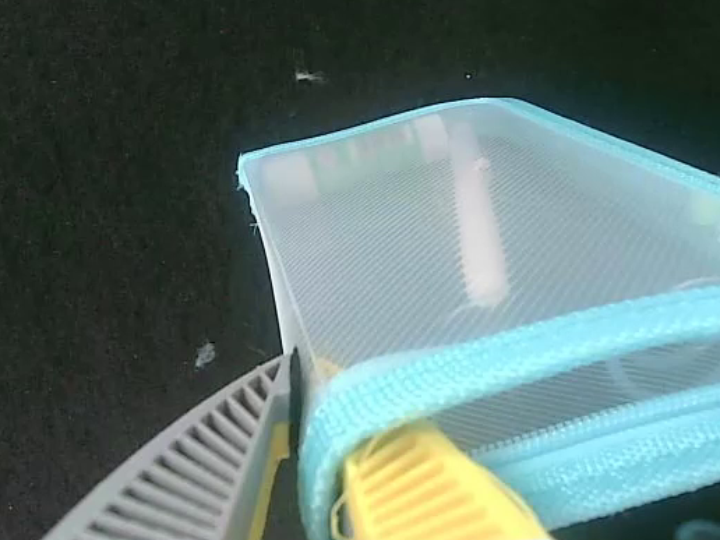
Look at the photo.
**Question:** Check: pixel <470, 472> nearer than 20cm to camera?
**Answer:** yes

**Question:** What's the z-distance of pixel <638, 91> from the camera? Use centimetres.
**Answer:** 29.4cm

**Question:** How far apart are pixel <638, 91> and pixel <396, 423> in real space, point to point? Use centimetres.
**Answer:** 25.2cm

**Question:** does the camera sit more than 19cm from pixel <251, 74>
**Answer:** yes

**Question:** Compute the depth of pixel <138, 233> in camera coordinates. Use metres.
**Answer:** 0.297m

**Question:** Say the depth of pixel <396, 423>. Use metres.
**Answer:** 0.101m

